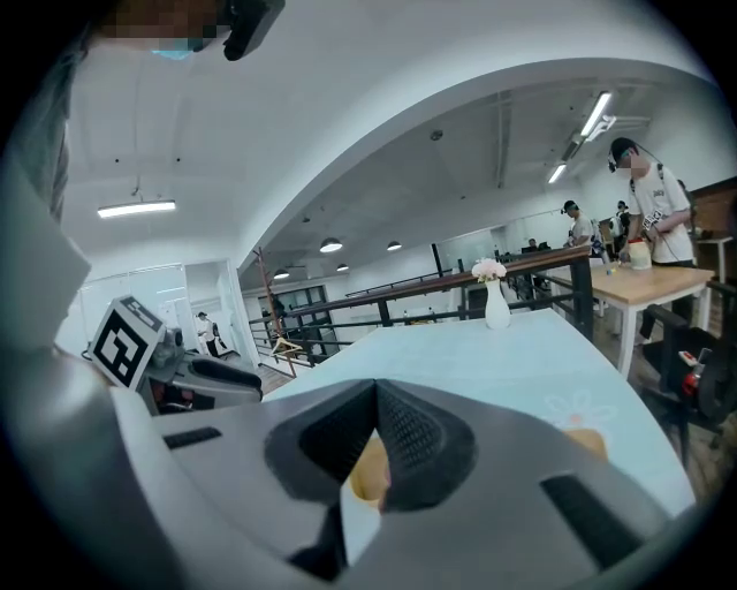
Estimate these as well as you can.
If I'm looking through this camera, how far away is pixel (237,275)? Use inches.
about 120.7 in
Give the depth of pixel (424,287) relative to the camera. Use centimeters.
about 106.9 cm
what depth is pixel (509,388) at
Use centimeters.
about 30.5 cm
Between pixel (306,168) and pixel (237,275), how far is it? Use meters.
about 2.861 m
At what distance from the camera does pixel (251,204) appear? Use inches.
about 93.2 in
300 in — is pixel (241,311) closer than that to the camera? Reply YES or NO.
YES
